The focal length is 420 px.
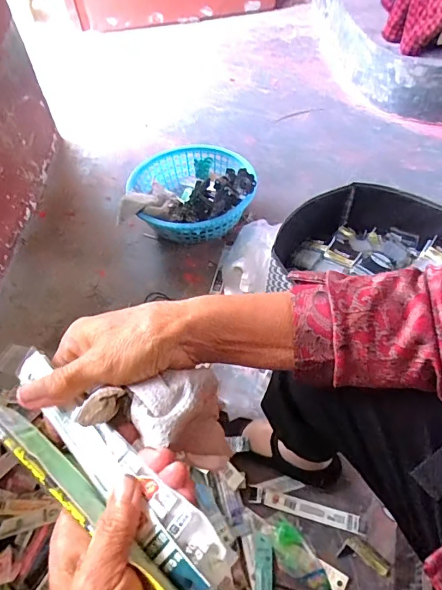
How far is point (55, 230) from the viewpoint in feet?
3.944

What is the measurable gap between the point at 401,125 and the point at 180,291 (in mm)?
993

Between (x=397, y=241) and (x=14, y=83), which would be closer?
(x=397, y=241)

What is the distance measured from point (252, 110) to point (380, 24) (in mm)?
498

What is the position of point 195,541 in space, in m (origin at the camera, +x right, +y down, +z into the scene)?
(-0.014, 0.137, 0.233)

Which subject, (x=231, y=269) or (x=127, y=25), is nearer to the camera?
(x=231, y=269)

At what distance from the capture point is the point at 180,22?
208.8 centimetres

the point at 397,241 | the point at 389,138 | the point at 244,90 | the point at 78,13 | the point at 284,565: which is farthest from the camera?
the point at 78,13

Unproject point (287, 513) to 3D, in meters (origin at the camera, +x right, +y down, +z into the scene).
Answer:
(0.109, 0.354, 0.681)

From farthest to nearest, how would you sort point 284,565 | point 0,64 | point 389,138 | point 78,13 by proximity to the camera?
point 78,13 → point 389,138 → point 0,64 → point 284,565

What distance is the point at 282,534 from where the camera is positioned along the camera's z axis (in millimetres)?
644

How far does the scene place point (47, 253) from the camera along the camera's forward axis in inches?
44.64

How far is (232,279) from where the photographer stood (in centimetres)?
96.8

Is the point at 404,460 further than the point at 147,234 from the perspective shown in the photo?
No

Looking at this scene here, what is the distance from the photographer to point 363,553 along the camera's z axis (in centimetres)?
64.1

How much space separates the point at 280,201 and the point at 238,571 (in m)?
0.891

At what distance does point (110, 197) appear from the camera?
125.2 centimetres

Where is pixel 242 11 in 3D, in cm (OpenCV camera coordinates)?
(10.3, -139.4, 206.3)

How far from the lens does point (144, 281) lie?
101.2cm

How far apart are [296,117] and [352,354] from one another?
133.3 cm

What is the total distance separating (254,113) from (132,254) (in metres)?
0.764

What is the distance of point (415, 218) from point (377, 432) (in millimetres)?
652

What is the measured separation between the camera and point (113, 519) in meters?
0.227
